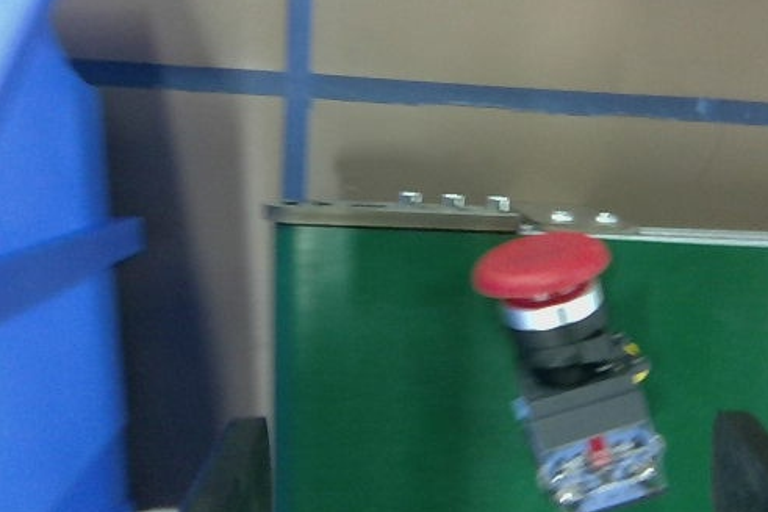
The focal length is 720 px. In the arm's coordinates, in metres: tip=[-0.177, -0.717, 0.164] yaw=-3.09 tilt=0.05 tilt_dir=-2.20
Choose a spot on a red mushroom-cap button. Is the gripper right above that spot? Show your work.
Red mushroom-cap button: pixel (551, 263)
Going straight down, the gripper lands at: (455, 319)
Offset right in the image ~ 0.029 m
Offset up in the image ~ 0.024 m
Image right, in the arm's axes = (cos(yaw), sin(yaw)) = (cos(-3.09), sin(-3.09)) = (-0.999, -0.052)
Image up, in the arm's axes = (-sin(yaw), cos(yaw)) = (0.052, -0.999)
Move = offset right * image right + offset up * image up = 0.029 * (-0.999, -0.052) + 0.024 * (0.052, -0.999) = (-0.028, -0.025) m
Goal = tip + move = (-0.177, -0.717) + (-0.028, -0.025) = (-0.205, -0.742) m
Length of the move = sqrt((-0.028)**2 + (-0.025)**2) = 0.038 m
Lined up (within 0.02 m)? 0.038 >= 0.02, so no
